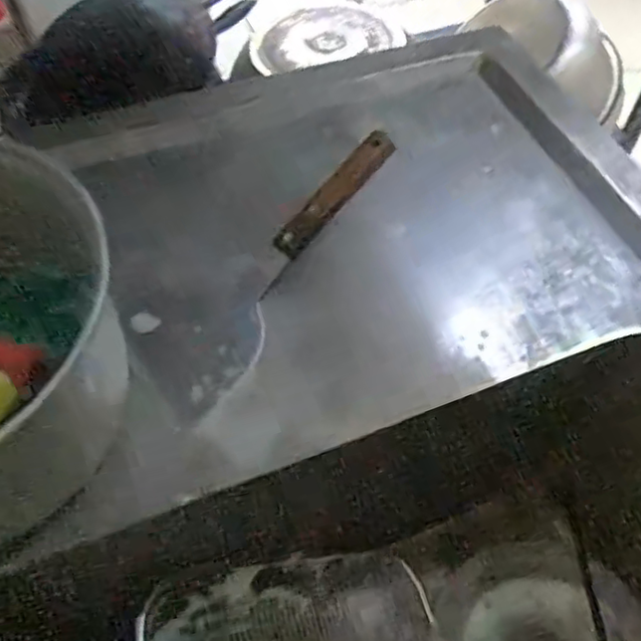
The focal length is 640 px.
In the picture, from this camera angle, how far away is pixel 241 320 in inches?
18.23

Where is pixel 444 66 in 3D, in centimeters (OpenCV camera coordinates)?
(12.4, -25.4, 63.5)

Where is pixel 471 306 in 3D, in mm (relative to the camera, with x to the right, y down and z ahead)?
(113, -11, 476)

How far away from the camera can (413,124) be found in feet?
1.980

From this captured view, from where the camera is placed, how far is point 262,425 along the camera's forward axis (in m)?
0.423

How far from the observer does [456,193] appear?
0.543 meters

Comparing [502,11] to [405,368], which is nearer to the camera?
[405,368]

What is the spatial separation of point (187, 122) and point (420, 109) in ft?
0.734

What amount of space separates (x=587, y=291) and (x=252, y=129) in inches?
12.20

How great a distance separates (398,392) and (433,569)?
27.3 centimetres

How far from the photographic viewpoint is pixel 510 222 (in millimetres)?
528

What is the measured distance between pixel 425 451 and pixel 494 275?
212 millimetres

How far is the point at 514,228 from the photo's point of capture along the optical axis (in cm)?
52.3

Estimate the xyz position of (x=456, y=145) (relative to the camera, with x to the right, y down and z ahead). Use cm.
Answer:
(12.4, -15.9, 58.2)

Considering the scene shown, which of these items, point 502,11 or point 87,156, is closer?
point 87,156

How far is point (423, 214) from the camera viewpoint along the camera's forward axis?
0.523m

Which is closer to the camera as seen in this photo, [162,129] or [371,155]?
[371,155]

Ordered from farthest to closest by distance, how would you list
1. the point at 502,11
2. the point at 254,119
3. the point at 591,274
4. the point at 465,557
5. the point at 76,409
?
the point at 502,11, the point at 465,557, the point at 254,119, the point at 591,274, the point at 76,409

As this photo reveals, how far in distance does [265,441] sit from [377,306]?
0.131 m

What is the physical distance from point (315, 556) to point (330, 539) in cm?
2.1

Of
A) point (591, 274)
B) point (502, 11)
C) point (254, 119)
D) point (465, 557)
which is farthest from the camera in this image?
point (502, 11)

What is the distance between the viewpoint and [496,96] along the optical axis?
24.22 inches

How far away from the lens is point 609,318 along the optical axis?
47.1cm
